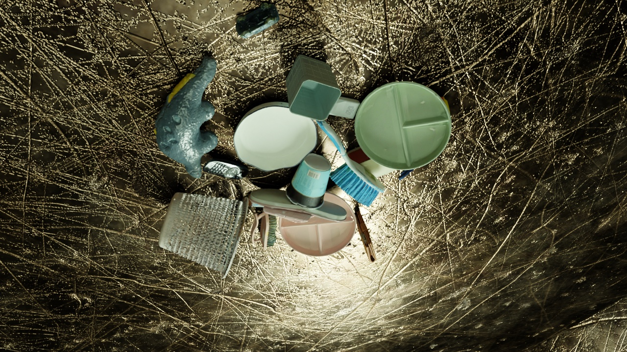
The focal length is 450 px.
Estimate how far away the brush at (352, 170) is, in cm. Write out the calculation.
Edges: (316, 120), (380, 192)
Real span across the line of sight: about 24.1 cm
Apparent span = sqrt((380 - 316)^2 + (192 - 120)^2) = 96 px
Depth = focal length * real span / apparent span = 450 * 24.1 / 96 = 113.0 cm
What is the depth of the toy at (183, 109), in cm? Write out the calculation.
Edges: (197, 68), (199, 177)
Real span across the line of sight: about 25.0 cm
Apparent span = sqrt((199 - 197)^2 + (177 - 68)^2) = 109 px
Depth = focal length * real span / apparent span = 450 * 25.0 / 109 = 103.2 cm
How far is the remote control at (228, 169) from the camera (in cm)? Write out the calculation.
Edges: (205, 163), (246, 174)
Real span across the line of sight: about 10.8 cm
Apparent span = sqrt((246 - 205)^2 + (174 - 163)^2) = 42 px
Depth = focal length * real span / apparent span = 450 * 10.8 / 42 = 115.7 cm
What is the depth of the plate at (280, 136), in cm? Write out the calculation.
Edges: (233, 136), (317, 136)
Real span across the line of sight: about 20.5 cm
Apparent span = 317 - 233 = 84 px
Depth = focal length * real span / apparent span = 450 * 20.5 / 84 = 109.8 cm
